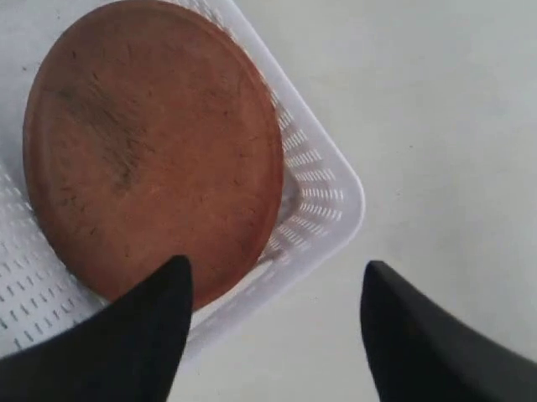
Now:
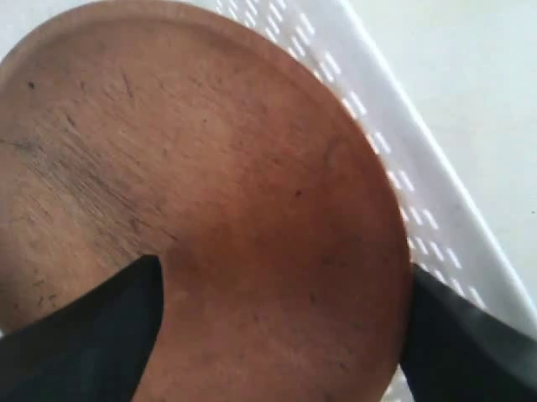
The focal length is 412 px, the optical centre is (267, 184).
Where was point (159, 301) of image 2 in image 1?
on the gripper
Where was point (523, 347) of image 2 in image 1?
on the gripper
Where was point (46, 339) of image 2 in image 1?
on the gripper
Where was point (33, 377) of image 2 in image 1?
on the gripper
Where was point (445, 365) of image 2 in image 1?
on the gripper
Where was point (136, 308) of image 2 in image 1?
on the gripper
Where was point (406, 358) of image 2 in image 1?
on the gripper
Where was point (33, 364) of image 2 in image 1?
on the gripper
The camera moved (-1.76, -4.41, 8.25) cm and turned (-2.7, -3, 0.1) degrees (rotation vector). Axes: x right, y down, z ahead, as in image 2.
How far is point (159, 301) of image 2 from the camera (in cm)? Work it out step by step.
Match in image 1: it moves with the camera, so can't triangulate
Estimated depth ≈ 11.5 cm
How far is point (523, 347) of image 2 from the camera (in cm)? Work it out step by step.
Match in image 1: it moves with the camera, so can't triangulate
Estimated depth ≈ 7.4 cm
